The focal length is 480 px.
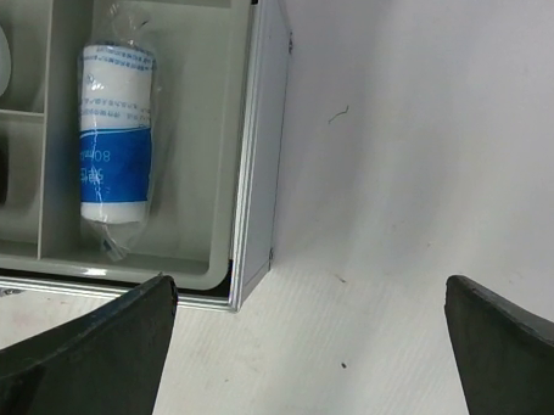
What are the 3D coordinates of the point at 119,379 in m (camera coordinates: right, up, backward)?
(-0.035, -0.039, -0.108)

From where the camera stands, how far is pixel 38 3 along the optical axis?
0.849 feet

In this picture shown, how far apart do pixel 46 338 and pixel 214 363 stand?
0.835 ft

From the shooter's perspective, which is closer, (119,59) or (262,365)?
(119,59)

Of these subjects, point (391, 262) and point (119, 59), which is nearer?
point (119, 59)

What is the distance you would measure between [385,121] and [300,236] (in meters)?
0.096

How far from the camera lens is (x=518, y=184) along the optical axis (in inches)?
12.02

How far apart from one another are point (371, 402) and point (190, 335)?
0.136 meters

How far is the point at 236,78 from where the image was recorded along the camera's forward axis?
21.6 centimetres

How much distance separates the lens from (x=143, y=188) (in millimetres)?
240

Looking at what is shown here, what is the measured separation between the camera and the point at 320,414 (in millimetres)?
328

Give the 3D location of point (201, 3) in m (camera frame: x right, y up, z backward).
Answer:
(-0.037, 0.100, -0.242)

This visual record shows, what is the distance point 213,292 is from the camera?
22.6 centimetres

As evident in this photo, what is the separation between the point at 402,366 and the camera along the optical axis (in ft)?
1.047

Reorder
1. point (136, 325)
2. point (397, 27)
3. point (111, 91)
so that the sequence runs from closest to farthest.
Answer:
point (136, 325) < point (111, 91) < point (397, 27)

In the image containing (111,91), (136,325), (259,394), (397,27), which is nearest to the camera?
(136,325)

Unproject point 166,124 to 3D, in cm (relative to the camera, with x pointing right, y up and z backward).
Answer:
(-5.6, 4.2, -25.2)

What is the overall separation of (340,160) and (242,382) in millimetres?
170

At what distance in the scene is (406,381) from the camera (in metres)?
0.319

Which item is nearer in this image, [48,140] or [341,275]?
[48,140]

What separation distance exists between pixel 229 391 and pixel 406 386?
12.5 cm

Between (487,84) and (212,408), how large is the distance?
0.293 metres

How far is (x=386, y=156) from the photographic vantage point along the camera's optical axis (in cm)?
31.5
